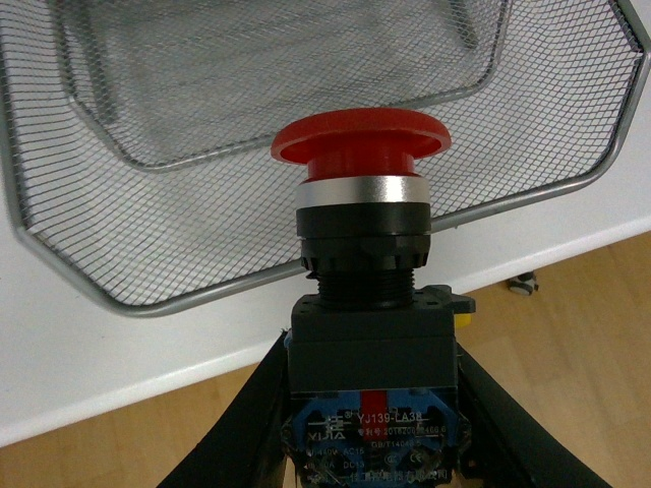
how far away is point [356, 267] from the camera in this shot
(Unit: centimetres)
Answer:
Estimated at 7.8 centimetres.
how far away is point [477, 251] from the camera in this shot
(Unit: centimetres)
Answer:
Estimated at 27.0 centimetres.
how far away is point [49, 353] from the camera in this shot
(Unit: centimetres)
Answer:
Estimated at 24.3 centimetres.
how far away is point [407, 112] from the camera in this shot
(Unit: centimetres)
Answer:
Estimated at 7.6 centimetres.
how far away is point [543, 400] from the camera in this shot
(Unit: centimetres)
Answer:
Estimated at 90.5 centimetres.
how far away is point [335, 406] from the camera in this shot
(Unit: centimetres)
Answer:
Estimated at 7.6 centimetres.
